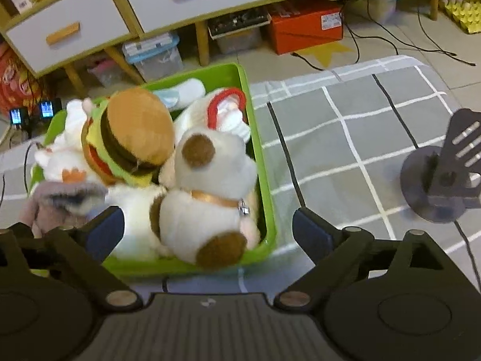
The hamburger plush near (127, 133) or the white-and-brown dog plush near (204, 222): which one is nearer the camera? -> white-and-brown dog plush
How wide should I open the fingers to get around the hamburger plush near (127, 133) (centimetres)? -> 8.0
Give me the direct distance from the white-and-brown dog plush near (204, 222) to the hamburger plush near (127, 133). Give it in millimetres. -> 94
